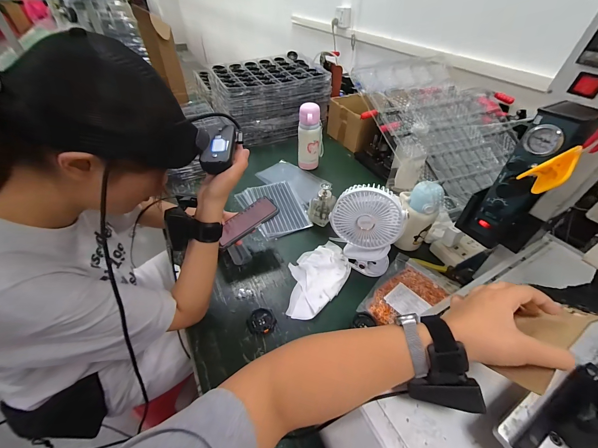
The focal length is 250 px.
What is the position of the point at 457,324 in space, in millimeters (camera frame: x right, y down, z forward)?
(164, 105, 263)

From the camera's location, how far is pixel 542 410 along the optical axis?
0.26 meters

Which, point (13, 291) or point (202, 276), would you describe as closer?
point (13, 291)

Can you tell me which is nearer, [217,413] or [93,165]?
[217,413]

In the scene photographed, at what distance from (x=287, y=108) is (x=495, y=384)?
101.2cm

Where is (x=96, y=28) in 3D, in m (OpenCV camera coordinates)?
(-1.323, -1.280, 1.653)

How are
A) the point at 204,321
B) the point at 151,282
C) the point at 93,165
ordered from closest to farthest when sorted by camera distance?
the point at 93,165, the point at 204,321, the point at 151,282

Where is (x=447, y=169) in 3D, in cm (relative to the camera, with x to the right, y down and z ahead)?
(35.2, -13.0, 59.9)

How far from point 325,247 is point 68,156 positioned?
504mm

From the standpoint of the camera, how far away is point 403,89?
2.125ft

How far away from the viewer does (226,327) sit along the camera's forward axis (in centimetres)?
49.0

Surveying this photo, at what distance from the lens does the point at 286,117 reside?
104.6cm

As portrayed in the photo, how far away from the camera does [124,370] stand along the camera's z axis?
0.55 m

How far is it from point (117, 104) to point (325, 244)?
49.4 centimetres

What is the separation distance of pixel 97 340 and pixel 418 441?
17.44 inches

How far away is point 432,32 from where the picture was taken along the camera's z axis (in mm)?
1036

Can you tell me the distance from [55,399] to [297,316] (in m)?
0.51

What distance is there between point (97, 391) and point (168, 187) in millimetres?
521

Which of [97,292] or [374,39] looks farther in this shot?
[374,39]

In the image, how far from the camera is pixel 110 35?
1.68 m

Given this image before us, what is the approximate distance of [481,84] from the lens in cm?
86.3

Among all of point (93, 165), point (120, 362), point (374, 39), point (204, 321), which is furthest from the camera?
point (374, 39)

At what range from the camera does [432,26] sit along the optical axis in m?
1.03
